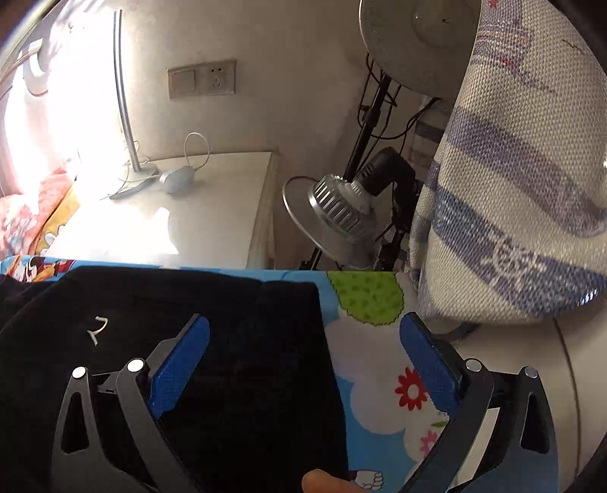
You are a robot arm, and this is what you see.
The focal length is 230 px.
Prompt: Let me know the depth of the spot at pixel [477, 274].
Response: About 0.10 m

Prompt: Between the cartoon sheet at [379, 364] and the spot at pixel [464, 155], which is further from where the shot was taken?
Response: The cartoon sheet at [379, 364]

Prompt: What is the depth value of the spot at pixel [167, 242]?
Response: About 0.31 m

Prompt: How far from the camera would you say the spot at pixel [458, 231] is?
Response: About 0.12 m

Prompt: Given 0.2 m, is the spot at pixel [409, 204] nearer the camera than that?
Response: No

Prompt: Camera-to-spot at pixel [228, 60] range?
Response: About 0.36 m

